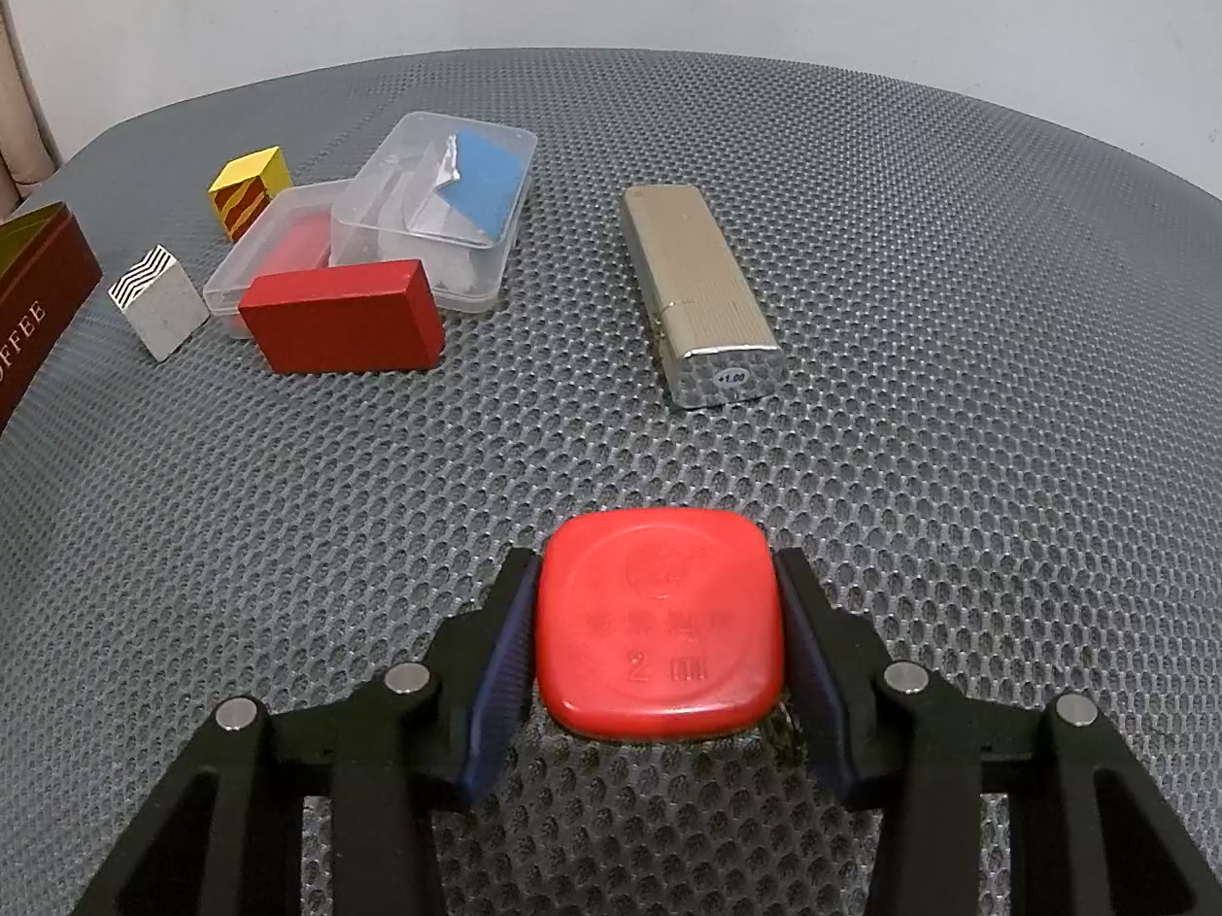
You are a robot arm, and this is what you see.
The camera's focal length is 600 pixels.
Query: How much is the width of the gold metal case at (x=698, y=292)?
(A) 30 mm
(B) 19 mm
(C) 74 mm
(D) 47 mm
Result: A
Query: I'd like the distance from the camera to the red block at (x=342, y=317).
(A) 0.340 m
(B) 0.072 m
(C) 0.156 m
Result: C
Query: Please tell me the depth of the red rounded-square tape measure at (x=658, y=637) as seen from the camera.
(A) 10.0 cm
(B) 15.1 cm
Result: A
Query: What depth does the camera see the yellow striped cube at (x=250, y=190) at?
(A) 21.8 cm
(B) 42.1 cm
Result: A
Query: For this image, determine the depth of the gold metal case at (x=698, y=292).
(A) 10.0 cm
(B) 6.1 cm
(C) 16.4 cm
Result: C
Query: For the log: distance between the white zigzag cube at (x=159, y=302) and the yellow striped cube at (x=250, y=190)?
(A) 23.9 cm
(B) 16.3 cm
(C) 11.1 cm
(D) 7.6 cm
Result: D
